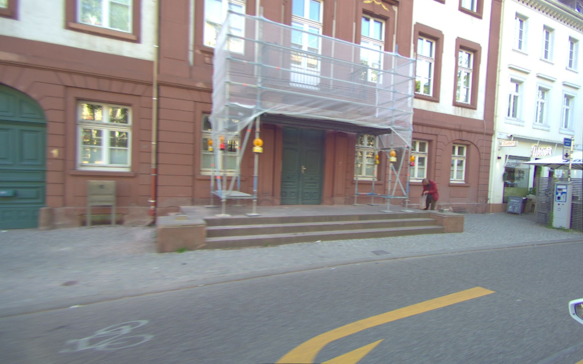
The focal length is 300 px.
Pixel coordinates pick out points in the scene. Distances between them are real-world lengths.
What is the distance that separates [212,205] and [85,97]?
398cm

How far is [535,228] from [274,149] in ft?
29.7

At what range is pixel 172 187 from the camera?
795 cm

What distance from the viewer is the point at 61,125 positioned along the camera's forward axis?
7068 mm

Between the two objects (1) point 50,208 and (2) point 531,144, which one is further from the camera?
(2) point 531,144

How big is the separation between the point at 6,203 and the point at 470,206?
16.3 meters

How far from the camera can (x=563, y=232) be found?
9.73 metres

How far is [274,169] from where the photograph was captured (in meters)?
9.15

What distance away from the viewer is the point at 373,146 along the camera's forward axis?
1048 cm

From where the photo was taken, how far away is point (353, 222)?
778 centimetres

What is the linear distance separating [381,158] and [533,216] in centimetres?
695

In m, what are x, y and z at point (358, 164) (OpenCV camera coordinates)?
(2.40, -0.70, 11.03)

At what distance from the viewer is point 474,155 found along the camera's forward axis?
13782 mm

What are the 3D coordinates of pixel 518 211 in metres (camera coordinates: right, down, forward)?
(10.75, 1.24, 14.30)

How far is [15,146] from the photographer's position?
6.90m

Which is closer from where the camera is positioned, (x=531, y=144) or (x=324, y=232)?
(x=324, y=232)

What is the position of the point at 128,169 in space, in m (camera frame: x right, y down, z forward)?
(-4.30, -0.36, 7.78)

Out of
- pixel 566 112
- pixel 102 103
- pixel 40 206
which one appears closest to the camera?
pixel 40 206

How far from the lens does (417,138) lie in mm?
12446

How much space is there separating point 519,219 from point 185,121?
1297 cm

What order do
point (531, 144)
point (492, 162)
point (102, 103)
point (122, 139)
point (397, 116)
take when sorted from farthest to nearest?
point (531, 144) > point (492, 162) > point (397, 116) > point (122, 139) > point (102, 103)

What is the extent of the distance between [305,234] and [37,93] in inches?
269
